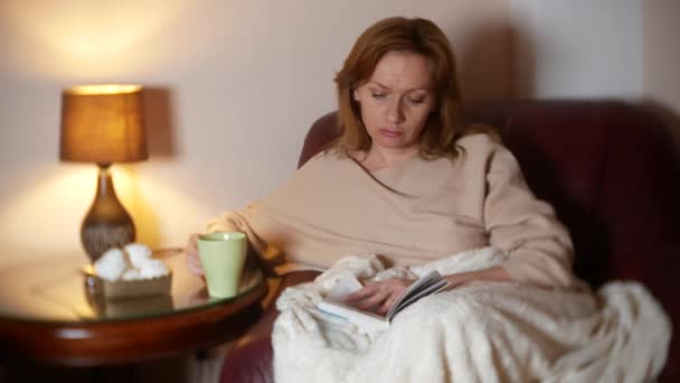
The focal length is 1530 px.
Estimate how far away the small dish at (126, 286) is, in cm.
254.5
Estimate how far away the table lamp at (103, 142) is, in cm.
274.0
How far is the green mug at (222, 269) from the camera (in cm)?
253.1
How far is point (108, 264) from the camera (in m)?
2.54
